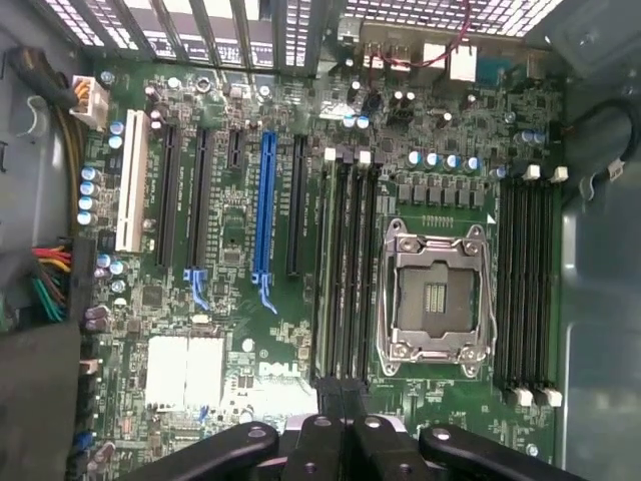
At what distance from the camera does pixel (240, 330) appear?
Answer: 251 millimetres
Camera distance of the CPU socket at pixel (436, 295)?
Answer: 262 millimetres
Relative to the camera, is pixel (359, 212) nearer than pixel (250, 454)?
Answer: no
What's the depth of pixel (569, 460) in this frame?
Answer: 257 millimetres
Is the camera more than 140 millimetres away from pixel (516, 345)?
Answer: yes
